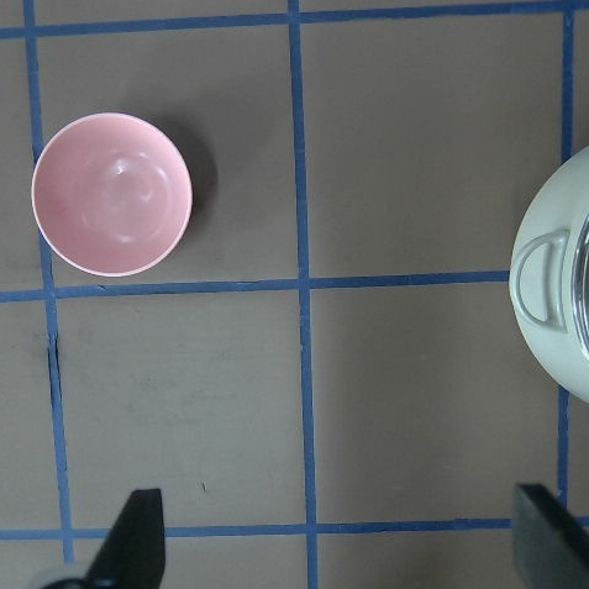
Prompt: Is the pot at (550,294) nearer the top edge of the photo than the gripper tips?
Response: Yes

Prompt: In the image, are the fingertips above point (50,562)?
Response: Yes

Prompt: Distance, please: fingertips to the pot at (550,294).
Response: Around 314 millimeters

